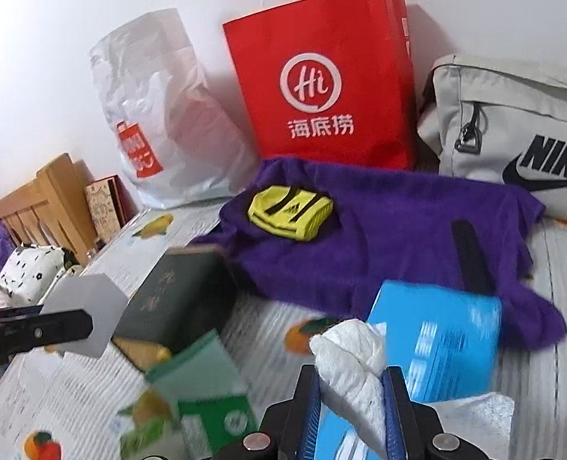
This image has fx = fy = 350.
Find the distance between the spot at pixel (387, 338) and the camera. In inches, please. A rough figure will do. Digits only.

8

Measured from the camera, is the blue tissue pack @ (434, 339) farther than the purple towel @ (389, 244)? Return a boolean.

false

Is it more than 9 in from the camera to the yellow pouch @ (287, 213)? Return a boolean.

true

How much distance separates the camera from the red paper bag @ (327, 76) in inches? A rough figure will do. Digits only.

16

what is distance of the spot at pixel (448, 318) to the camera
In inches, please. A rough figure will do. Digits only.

7

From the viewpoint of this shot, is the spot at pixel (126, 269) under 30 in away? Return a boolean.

true

